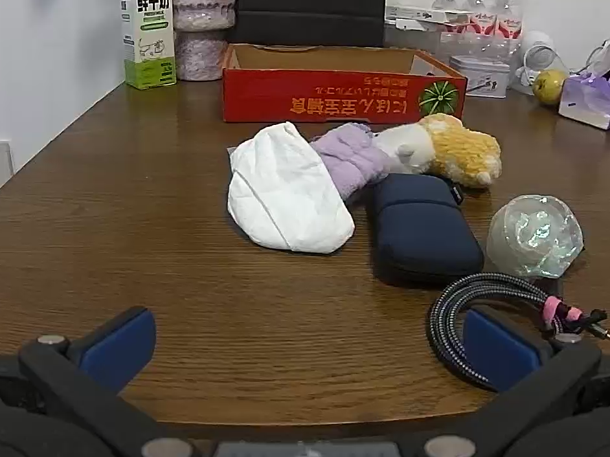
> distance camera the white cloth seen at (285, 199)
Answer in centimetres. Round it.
35 centimetres
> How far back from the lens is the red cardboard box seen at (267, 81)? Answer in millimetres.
587 millimetres
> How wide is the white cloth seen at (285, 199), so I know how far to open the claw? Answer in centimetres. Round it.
8 centimetres
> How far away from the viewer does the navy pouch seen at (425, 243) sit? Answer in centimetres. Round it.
31 centimetres
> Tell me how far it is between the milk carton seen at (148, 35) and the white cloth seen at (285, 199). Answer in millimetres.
528 millimetres
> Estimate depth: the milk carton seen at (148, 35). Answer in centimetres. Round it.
74 centimetres
